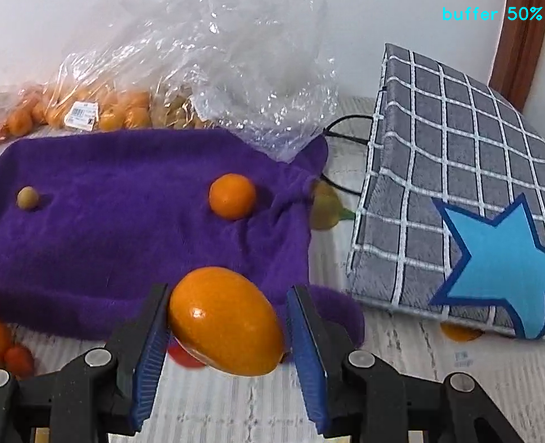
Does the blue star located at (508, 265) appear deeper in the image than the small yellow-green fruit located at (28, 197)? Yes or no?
no
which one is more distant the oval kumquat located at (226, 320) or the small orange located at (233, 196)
small orange
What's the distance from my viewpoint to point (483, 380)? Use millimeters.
194
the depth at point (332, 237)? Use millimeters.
292
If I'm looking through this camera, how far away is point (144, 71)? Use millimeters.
396
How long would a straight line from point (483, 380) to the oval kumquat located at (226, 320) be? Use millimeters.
209
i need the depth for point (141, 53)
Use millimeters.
391
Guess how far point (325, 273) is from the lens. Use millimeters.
265
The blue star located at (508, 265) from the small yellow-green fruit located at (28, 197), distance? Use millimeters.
447
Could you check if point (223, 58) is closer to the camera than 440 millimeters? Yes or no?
yes
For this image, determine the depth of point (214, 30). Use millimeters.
335
